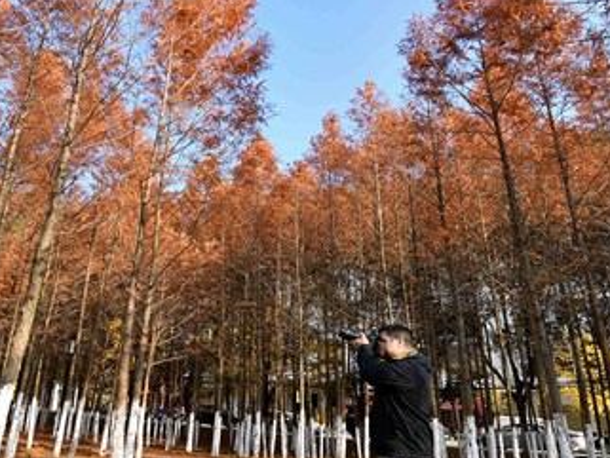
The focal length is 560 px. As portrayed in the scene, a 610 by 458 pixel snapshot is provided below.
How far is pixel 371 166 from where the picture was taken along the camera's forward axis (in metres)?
19.4

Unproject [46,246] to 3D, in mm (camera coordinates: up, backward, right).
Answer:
(-237, -7379, -3677)

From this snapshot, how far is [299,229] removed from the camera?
21035 millimetres

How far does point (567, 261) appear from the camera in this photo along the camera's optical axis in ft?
46.7

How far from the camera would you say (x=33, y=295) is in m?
7.15

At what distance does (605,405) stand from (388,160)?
12.9 meters

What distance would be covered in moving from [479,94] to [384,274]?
638 cm

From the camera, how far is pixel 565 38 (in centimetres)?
1204

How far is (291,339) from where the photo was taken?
76.0 ft

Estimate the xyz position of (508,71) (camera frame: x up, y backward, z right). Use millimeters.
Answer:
(3403, -12712, 4205)

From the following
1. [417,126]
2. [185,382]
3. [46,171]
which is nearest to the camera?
[46,171]

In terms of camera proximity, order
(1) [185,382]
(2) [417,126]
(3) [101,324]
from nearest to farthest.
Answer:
(2) [417,126] → (3) [101,324] → (1) [185,382]

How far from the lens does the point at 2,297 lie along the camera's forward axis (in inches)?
836

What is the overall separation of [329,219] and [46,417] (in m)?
19.4

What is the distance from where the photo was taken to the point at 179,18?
9.51m

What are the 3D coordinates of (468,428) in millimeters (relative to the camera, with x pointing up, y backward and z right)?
(-5473, -16198, 4291)

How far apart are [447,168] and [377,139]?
2674 millimetres

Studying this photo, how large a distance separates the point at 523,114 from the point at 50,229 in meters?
10.5

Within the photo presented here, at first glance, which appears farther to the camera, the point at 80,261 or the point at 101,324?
the point at 101,324

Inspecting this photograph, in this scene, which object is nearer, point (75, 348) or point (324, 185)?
point (75, 348)

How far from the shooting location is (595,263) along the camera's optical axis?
43.6ft

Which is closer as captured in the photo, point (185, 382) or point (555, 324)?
point (555, 324)

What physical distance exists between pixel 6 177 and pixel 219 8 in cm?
540
